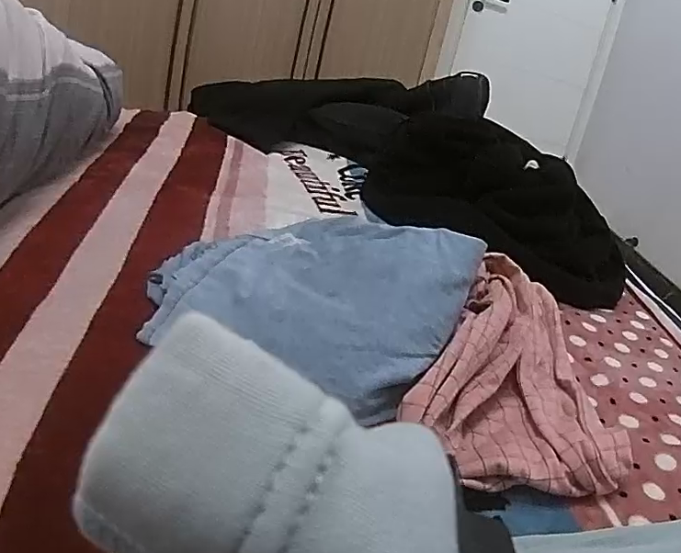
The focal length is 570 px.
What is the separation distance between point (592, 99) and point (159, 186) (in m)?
2.59

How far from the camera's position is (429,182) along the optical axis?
0.73 metres

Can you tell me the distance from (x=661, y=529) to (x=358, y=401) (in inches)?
9.01

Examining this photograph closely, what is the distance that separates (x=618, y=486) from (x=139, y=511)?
15.38 inches

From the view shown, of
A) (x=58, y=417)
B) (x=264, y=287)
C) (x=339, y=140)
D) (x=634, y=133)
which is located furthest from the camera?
(x=634, y=133)

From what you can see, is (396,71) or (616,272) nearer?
(616,272)

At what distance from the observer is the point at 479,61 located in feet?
8.23

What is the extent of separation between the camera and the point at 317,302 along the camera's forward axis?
1.372ft

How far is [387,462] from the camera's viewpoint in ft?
0.23

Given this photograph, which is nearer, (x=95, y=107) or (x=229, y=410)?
(x=229, y=410)

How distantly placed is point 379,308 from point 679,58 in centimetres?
240.0

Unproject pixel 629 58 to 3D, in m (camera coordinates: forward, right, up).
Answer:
(2.374, 1.383, 1.114)

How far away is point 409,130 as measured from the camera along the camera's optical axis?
762 mm

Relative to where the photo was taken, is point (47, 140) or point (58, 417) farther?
point (47, 140)

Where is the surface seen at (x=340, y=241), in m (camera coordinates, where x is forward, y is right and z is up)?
(0.473, 0.000, 0.030)

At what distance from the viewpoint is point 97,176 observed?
0.76 meters

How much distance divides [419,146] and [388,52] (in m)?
1.31

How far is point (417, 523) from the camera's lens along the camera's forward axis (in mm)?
66

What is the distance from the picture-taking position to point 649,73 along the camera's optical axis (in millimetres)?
2231

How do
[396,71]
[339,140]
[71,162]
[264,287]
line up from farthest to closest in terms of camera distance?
[396,71]
[339,140]
[71,162]
[264,287]

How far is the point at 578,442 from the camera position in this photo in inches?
13.77

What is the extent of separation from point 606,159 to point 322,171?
2.16 m

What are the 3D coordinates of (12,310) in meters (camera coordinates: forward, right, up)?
(0.448, -0.299, -0.024)
